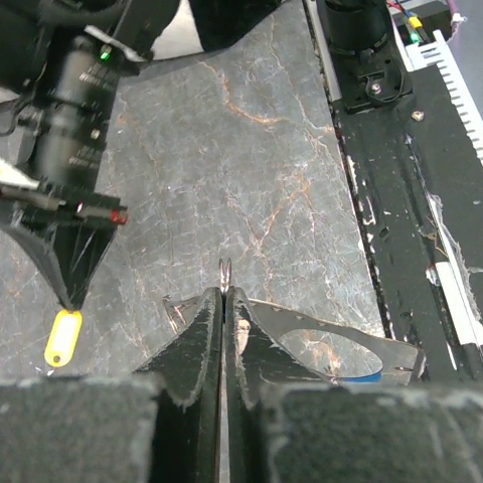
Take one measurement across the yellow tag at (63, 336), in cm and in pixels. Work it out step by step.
True size ≈ 4.6 cm
Endpoints: (53, 367), (72, 312)
Size in the image = √((72 − 53)² + (367 − 312)²) = 58 px
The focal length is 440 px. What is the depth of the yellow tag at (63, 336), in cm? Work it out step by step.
Depth = focal length × true size / size in the image = 440 × 4.6 / 58 = 34.9 cm
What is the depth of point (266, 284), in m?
0.409
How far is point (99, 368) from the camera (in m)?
0.428
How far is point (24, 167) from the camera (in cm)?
29.9
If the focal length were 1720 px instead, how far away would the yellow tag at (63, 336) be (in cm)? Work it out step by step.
Depth = focal length × true size / size in the image = 1720 × 4.6 / 58 = 136.4 cm
